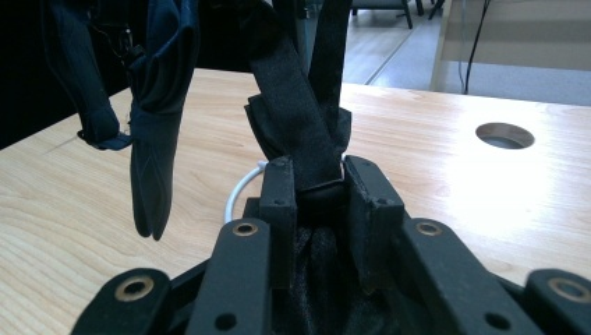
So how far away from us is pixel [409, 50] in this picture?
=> 227.0cm
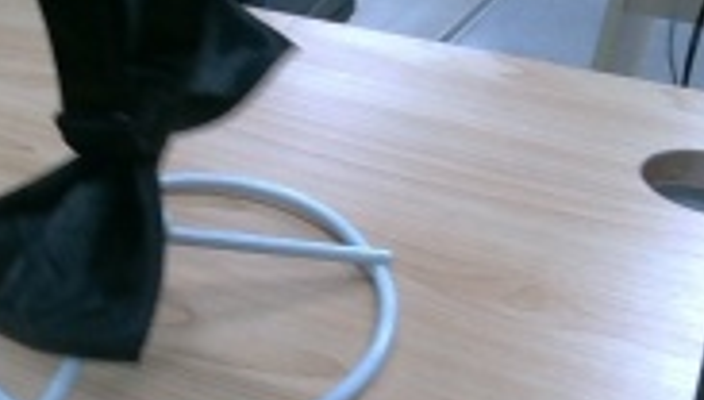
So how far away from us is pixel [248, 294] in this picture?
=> 26.2cm
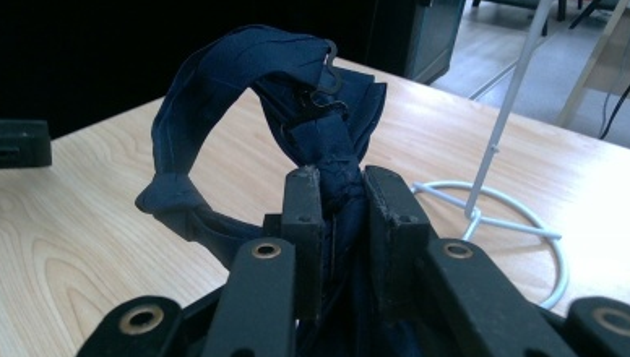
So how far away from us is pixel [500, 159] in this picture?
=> 36.2cm
